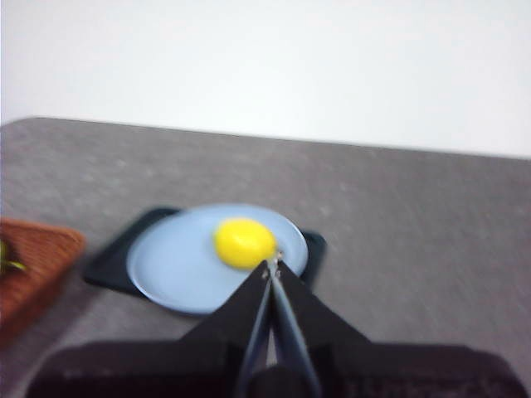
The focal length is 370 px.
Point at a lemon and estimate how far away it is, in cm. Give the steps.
Pixel: (245, 240)
Edges: (213, 244), (276, 244)
Size in pixels = 276 − 213 = 63 px
True size ≈ 7.2 cm
Distance = focal length × true size / size in pixels = 370 × 7.2 / 63 = 42.3 cm
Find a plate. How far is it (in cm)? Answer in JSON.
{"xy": [170, 269], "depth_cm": 44.0}
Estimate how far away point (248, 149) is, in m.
0.78
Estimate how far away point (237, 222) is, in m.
0.43
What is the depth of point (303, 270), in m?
0.44
